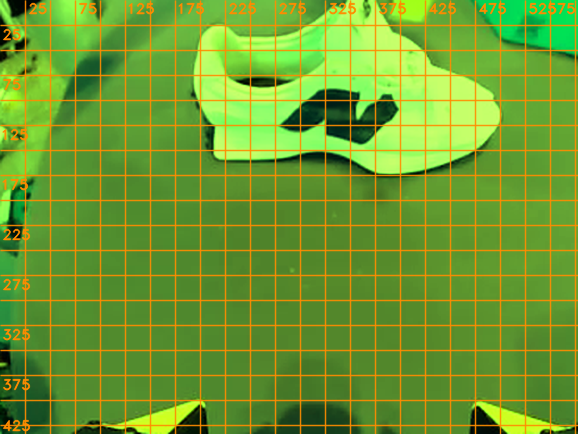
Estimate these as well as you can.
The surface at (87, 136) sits 40.0cm from the camera.
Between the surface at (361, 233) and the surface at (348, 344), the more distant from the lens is the surface at (361, 233).
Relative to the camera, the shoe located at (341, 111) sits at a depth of 28.8cm.
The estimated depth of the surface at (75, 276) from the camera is 31.9cm.
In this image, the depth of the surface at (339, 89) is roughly 27.4cm.
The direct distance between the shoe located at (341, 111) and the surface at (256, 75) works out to 10.8cm.
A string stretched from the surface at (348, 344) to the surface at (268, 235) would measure 11.6cm.
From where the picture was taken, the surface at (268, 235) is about 32.0cm away.
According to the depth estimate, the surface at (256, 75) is 34.4cm from the camera.
